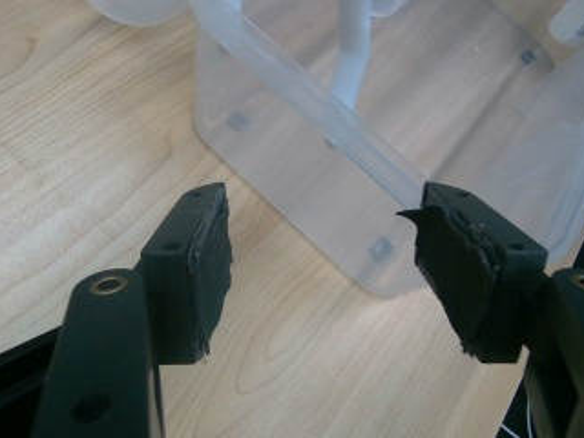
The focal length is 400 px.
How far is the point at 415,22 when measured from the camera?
1.073 feet

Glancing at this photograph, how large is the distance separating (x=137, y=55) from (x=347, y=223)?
168mm

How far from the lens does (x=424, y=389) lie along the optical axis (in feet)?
0.724

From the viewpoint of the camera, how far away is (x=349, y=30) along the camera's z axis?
0.430 ft

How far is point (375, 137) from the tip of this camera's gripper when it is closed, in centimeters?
4.6

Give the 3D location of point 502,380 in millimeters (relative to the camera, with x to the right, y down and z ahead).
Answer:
(127, 97, 235)

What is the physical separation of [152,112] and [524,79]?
309 mm

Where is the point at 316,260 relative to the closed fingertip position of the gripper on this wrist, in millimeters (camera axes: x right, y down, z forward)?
(3, 22, 119)

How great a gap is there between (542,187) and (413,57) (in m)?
0.165

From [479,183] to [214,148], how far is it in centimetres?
18.3

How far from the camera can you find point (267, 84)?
15.2 centimetres

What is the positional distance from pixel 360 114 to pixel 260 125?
112 millimetres

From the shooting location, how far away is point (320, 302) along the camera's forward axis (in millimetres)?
223

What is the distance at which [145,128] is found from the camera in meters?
0.232

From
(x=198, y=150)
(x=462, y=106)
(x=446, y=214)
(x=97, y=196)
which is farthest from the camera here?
(x=462, y=106)

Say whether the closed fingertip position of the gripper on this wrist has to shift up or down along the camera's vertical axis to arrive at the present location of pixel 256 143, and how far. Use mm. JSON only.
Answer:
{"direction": "up", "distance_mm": 41}

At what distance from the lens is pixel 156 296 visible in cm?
7.9

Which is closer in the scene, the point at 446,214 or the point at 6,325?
the point at 446,214

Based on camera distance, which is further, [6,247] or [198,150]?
[198,150]

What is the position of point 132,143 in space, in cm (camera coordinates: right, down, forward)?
(-9.1, -4.3, 22.7)

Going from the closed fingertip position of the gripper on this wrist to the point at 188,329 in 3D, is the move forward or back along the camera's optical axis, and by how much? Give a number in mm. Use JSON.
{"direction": "back", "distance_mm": 31}

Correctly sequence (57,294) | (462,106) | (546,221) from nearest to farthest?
1. (546,221)
2. (57,294)
3. (462,106)

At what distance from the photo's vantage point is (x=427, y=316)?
0.778 feet

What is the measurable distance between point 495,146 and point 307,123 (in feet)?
0.670

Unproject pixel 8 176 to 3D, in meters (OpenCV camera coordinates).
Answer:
(-0.146, -0.022, 0.204)

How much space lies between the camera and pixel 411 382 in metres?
0.221
